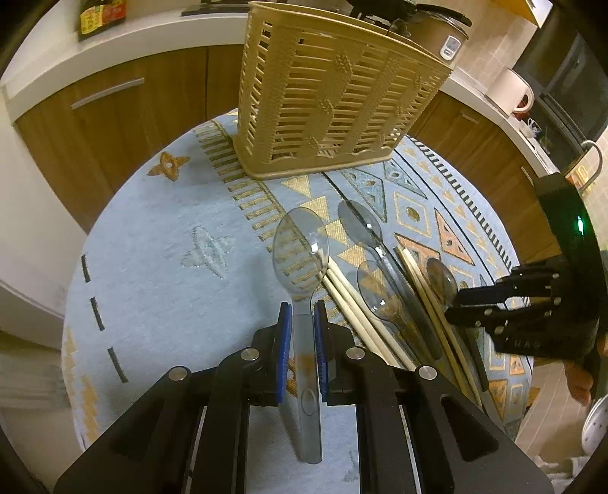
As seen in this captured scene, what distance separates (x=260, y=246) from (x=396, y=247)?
12.3 centimetres

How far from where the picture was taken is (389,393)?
0.188ft

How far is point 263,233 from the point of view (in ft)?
0.586

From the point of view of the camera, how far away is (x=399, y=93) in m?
0.154

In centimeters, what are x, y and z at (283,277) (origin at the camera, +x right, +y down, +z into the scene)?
(-1.2, 1.5, 13.9)

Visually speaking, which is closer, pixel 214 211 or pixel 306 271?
pixel 306 271

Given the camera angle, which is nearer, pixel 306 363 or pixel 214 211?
pixel 306 363

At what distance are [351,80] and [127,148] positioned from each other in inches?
16.72

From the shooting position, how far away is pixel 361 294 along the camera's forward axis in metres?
0.177

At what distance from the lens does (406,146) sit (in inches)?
11.53

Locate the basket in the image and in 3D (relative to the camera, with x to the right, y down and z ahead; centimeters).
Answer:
(334, 95), at (2.2, -11.3, 14.0)

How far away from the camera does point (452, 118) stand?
55.2 centimetres

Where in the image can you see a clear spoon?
[302, 251]

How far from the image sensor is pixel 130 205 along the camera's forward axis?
15.9 cm

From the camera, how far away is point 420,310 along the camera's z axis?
18.5 centimetres

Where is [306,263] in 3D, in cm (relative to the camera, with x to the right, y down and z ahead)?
(0.2, 0.7, 14.2)

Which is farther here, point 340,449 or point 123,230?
point 123,230

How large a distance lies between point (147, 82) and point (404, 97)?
0.367 metres

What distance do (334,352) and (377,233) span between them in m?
0.146
